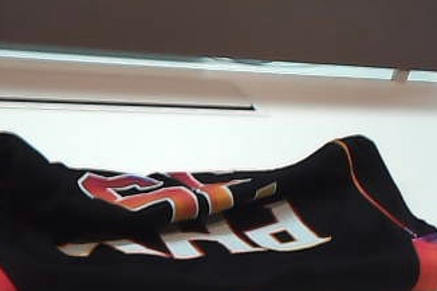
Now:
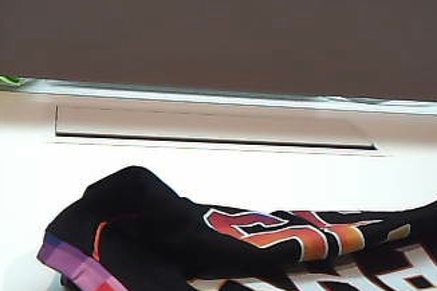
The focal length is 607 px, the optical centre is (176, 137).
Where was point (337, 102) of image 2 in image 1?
[222, 63]
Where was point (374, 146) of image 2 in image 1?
[253, 107]
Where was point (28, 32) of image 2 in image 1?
out of view
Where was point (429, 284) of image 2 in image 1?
[291, 238]
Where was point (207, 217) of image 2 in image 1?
[81, 182]
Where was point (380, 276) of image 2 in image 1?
[247, 233]
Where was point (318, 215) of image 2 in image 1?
[193, 176]
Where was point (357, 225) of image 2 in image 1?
[228, 185]
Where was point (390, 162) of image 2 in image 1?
[267, 123]
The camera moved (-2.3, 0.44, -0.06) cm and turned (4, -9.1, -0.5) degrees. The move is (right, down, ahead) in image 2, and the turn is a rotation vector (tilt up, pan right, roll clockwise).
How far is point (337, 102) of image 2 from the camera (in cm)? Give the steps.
Same point in image 1: (222, 63)
Lens distortion: small
Without the rotation = (222, 63) rotated by (-4, 9.1, 0.5) degrees = (321, 105)
Parallax in x = 321 - 337 = -16 px
Pixels from centre = 321 - 176 = 145 px
Depth = (focal length * move right - pixels from centre * move ahead) / parallax = (607 * (-2.3) - 145 * (-0.06)) / (-16) = (-1396.1 - (-8.7)) / (-16) = -1387.4 / (-16) = 86.7 cm
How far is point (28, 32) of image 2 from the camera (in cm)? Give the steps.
Same point in image 1: out of view, so can't triangulate
Estimated depth ~ 71.8 cm
